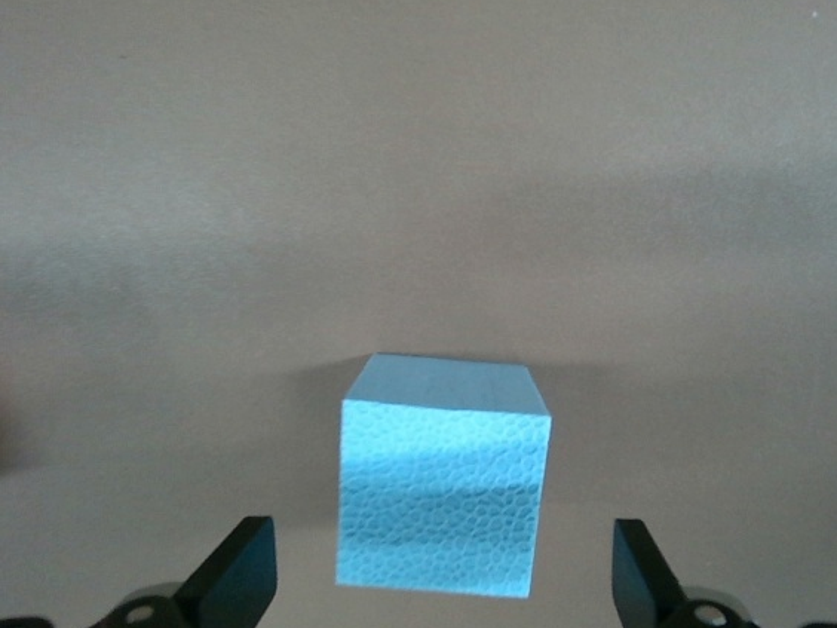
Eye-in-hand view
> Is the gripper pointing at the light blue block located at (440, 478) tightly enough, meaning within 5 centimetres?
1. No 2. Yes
2. Yes
